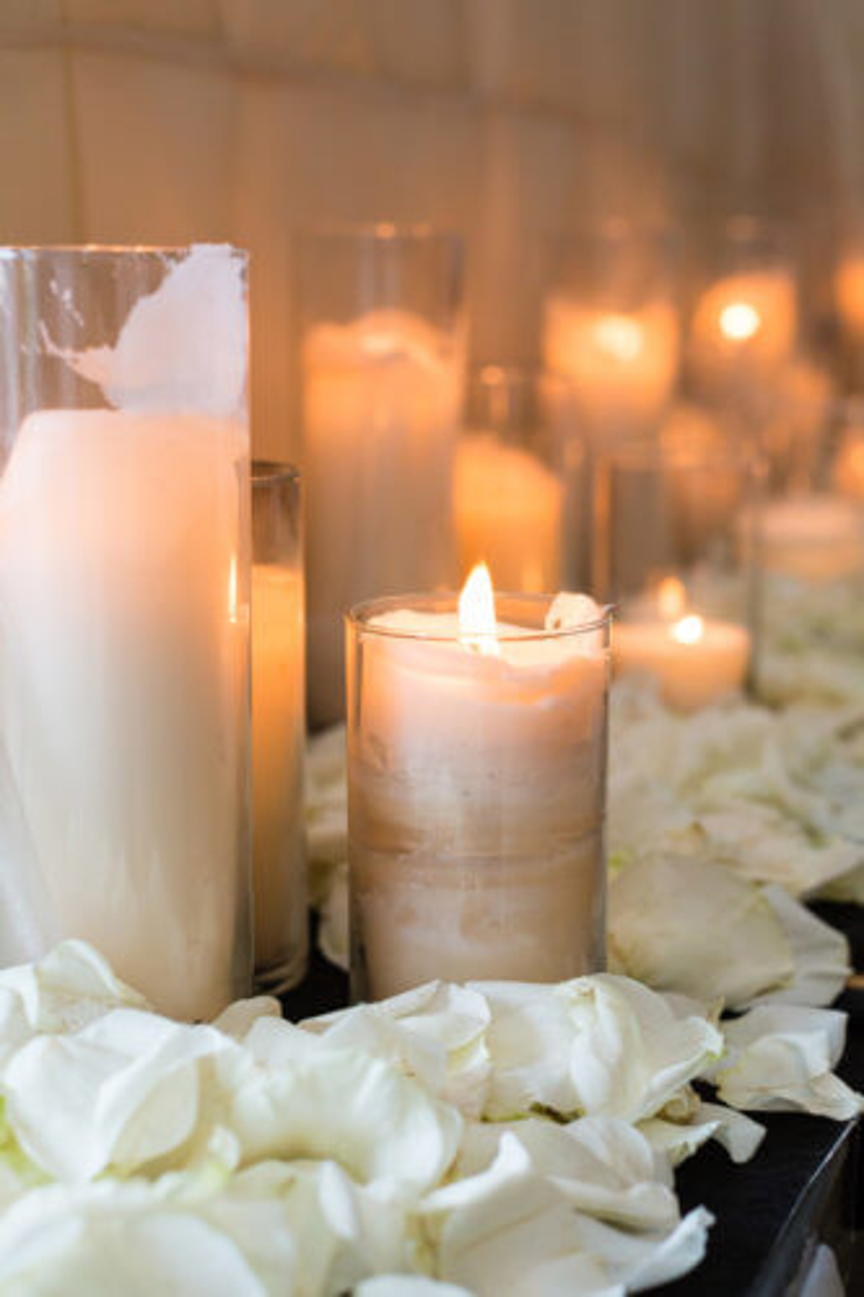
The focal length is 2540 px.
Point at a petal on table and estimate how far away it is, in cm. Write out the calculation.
Position in the image: (696, 929)
Opposite edges: (611, 891), (792, 974)
Span in pixels = √((792 − 611)² + (974 − 891)²) = 199 px
Physical span ≈ 7.2 cm
Depth = focal length × physical span / span in pixels = 2540 × 7.2 / 199 = 91.9 cm
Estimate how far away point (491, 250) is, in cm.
145.9
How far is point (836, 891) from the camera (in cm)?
102.4
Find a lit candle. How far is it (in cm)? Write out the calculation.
Position in the image: (478, 787)
Opposite edges: (468, 979), (483, 574)
Span in pixels = √((483 − 468)² + (979 − 574)²) = 405 px
Physical span ≈ 13.7 cm
Depth = focal length × physical span / span in pixels = 2540 × 13.7 / 405 = 85.9 cm
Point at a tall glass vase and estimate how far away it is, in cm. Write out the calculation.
Position in the image: (377, 424)
Opposite edges: (336, 719), (393, 226)
Span in pixels = √((393 − 336)² + (719 − 226)²) = 496 px
Physical span ≈ 23.2 cm
Depth = focal length × physical span / span in pixels = 2540 × 23.2 / 496 = 118.8 cm
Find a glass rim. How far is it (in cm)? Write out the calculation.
Position in the image: (457, 636)
Opposite edges: (346, 616), (611, 623)
Span in pixels = √((611 − 346)² + (623 − 616)²) = 265 px
Physical span ≈ 9.3 cm
Depth = focal length × physical span / span in pixels = 2540 × 9.3 / 265 = 89.1 cm
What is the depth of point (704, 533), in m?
1.437
